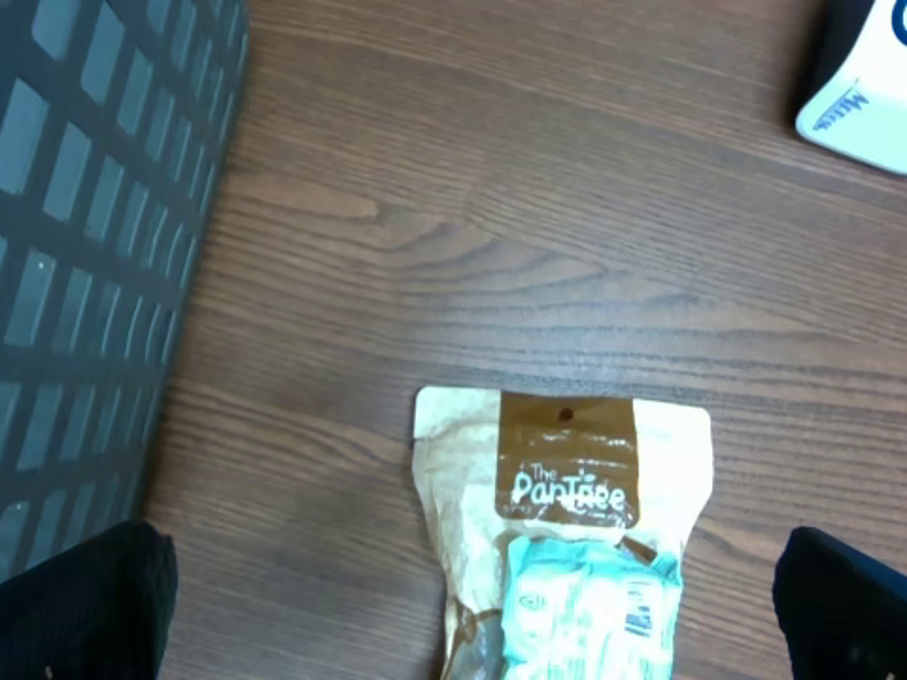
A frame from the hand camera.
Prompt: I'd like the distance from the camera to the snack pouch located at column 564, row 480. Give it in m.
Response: 0.296 metres

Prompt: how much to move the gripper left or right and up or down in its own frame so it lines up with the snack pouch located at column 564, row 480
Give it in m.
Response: 0.049 metres right; 0.118 metres down

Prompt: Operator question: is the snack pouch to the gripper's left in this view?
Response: no

